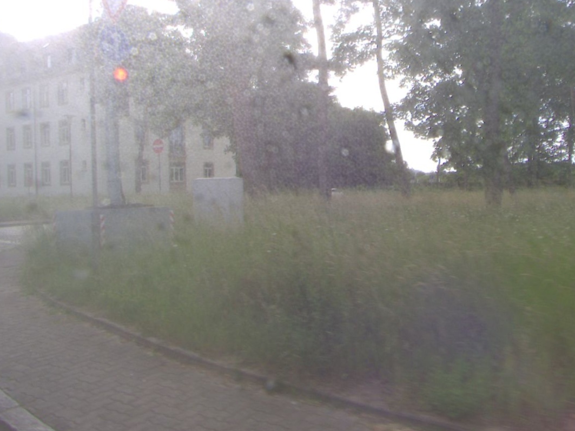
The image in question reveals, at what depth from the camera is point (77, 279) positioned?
293 inches

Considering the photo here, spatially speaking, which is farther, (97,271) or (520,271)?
(97,271)

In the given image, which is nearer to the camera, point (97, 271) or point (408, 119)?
point (97, 271)

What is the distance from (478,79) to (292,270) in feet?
50.8

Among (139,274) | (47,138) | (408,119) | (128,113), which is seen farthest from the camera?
(47,138)

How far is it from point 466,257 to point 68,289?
17.2 feet

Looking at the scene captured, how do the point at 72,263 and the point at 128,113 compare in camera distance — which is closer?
the point at 72,263

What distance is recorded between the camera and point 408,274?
14.5ft

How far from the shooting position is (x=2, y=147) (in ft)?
188

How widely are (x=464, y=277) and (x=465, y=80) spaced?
16.7m

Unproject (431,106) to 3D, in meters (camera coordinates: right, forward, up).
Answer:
(4.95, 17.70, 3.59)

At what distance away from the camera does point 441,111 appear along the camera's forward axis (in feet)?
57.4

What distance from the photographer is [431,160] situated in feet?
67.4

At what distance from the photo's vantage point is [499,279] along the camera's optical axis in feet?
14.2

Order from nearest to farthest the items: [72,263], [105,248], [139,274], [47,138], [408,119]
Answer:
1. [139,274]
2. [105,248]
3. [72,263]
4. [408,119]
5. [47,138]

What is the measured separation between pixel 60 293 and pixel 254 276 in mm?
3417

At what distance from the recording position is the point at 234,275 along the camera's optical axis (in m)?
5.24

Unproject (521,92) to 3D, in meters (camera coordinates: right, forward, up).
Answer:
(8.19, 17.65, 4.12)

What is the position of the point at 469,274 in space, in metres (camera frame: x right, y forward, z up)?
(1.37, 3.88, -0.43)

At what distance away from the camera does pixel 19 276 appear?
9.62m

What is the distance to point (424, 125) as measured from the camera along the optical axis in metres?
18.2

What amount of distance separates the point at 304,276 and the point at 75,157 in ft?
162

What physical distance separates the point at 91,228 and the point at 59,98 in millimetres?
47367
